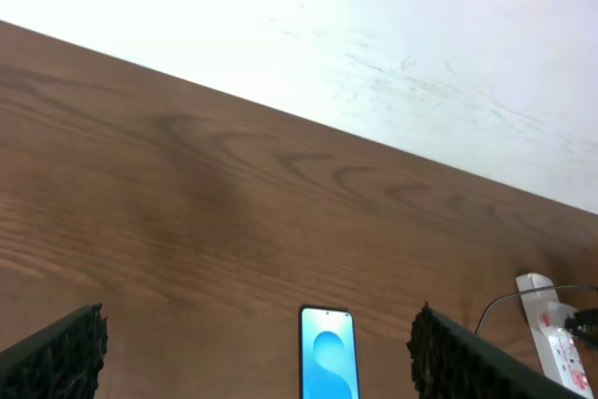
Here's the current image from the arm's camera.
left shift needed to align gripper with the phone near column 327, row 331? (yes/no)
No
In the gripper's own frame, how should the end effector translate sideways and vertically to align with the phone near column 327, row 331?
82 millimeters to the right, 277 millimeters down.
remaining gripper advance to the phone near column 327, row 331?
Approximately 264 millimeters.
